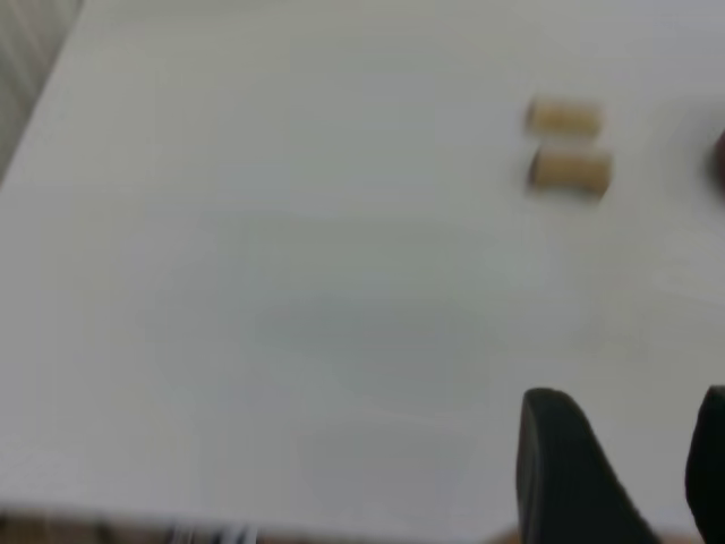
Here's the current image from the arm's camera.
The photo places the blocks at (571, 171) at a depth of 591 mm.
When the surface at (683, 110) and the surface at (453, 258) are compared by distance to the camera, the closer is the surface at (453, 258).
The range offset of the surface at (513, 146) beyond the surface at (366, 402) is 132 mm.
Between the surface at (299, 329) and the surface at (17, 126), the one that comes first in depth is the surface at (299, 329).
